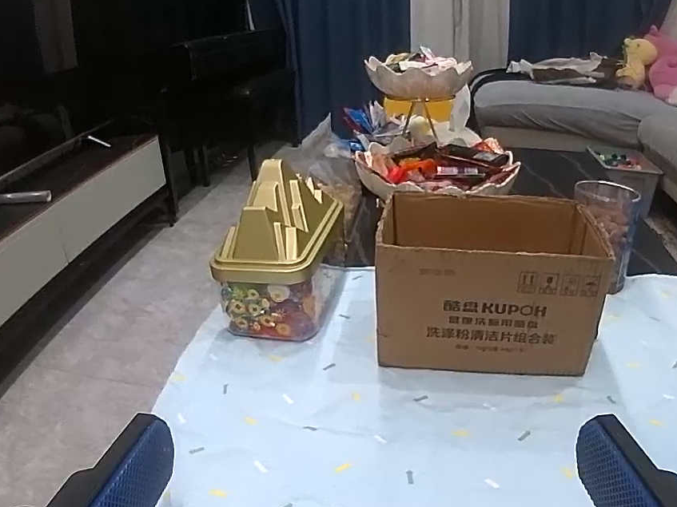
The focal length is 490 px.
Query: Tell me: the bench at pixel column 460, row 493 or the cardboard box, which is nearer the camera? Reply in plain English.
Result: Closer: the bench
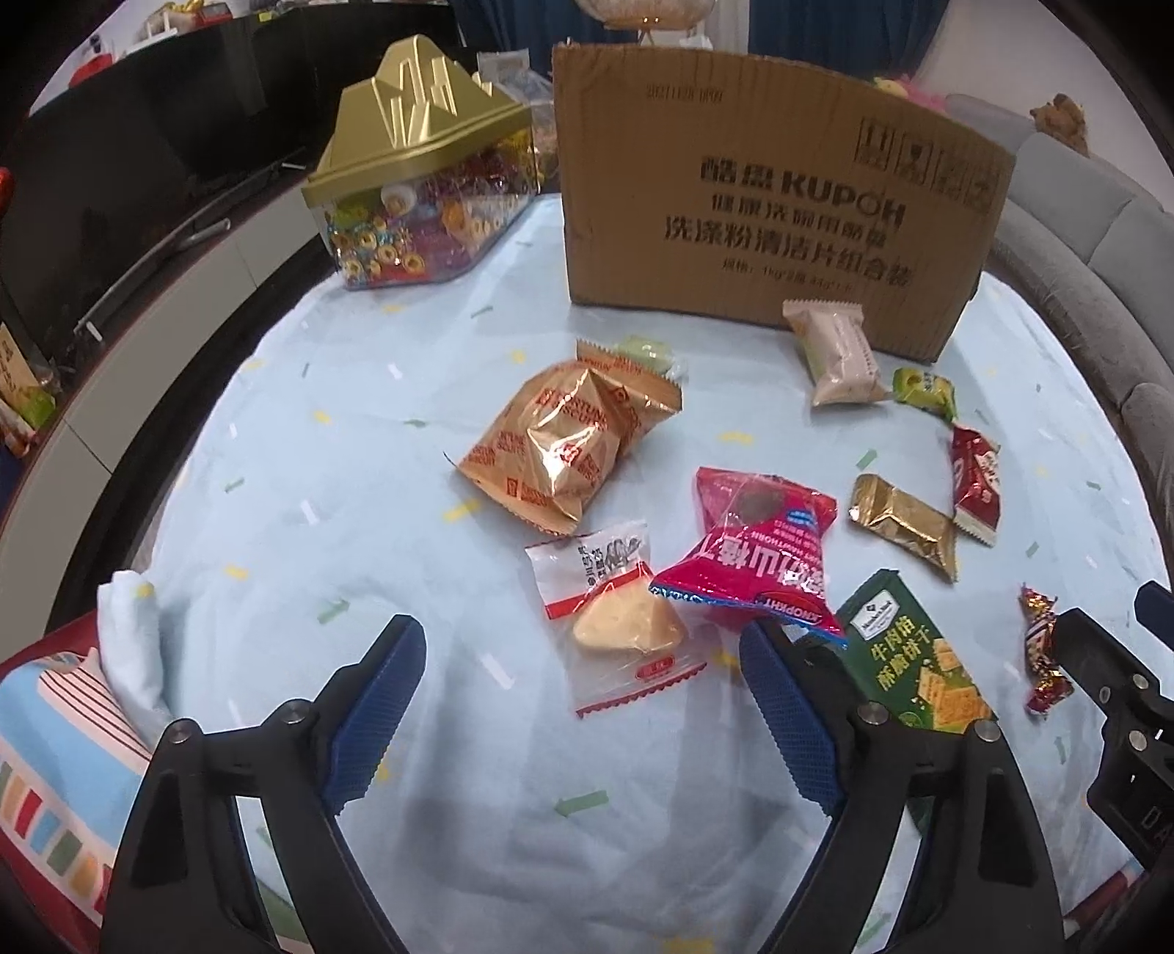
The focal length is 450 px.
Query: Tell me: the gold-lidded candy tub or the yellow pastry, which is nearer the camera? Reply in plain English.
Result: Closer: the yellow pastry
